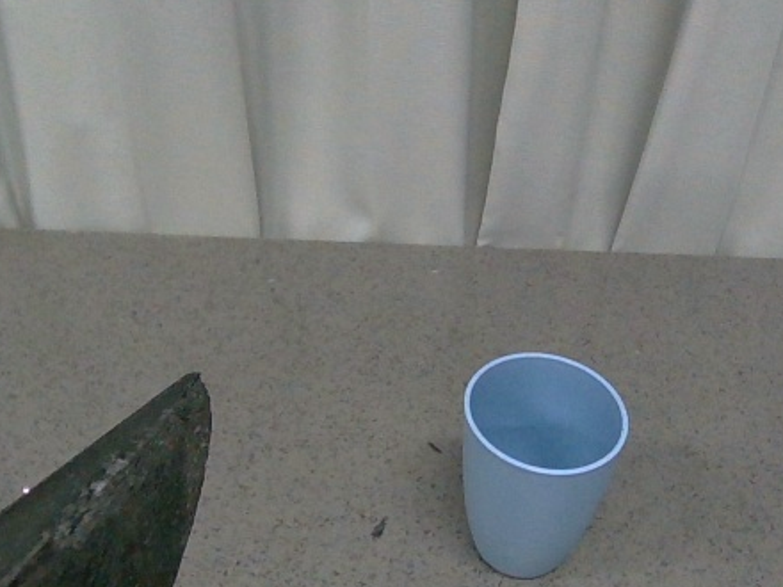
Q1. If you measured the blue cup located at (545,418) with a tape, what would you get along its longest side? No need to be exact. Say it as you would aloud.
A1. Eleven centimetres.

Q2. Give your best guess for how wide the blue cup located at (545,418) is. No need to be exact. Say it as you would aloud.
A2. Seven centimetres.

